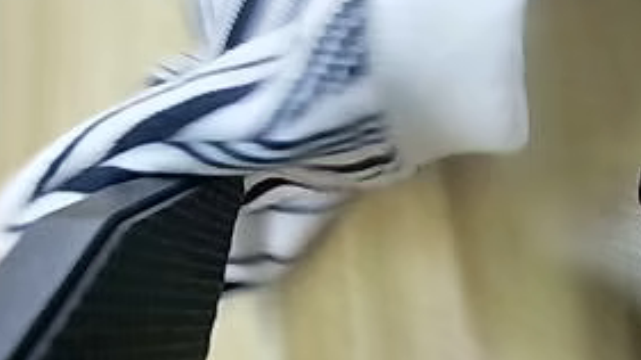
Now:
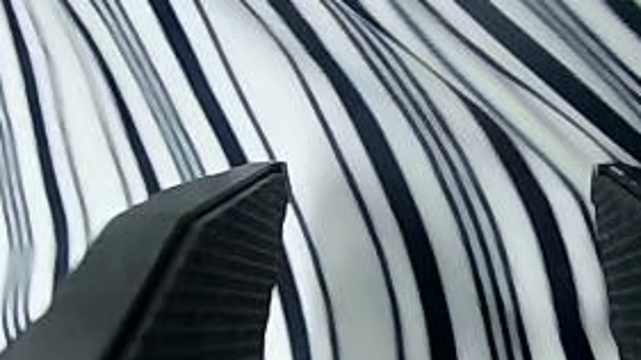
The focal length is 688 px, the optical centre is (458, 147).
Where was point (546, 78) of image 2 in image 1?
moved
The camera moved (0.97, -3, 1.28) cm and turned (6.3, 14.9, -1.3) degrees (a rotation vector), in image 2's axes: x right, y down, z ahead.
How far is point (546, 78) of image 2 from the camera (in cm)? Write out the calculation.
In image 1: it moved, so can't triangulate
Estimated depth ~ 11.2 cm
